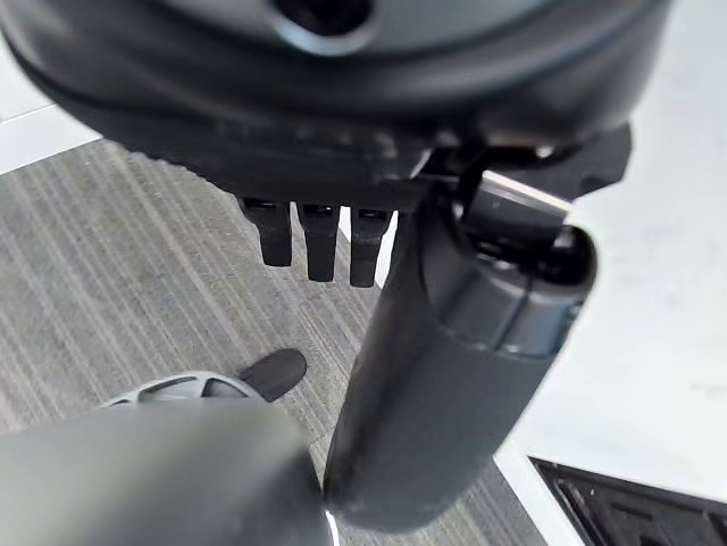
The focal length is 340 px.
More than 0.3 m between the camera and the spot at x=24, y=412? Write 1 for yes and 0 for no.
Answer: 1
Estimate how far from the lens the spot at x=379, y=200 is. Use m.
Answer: 0.075
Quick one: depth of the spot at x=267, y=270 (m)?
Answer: 0.618
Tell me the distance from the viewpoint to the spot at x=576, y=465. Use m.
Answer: 0.475
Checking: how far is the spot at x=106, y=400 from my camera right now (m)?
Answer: 0.510
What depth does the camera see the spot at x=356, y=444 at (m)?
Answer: 0.075
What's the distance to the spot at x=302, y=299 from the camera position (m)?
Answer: 0.619
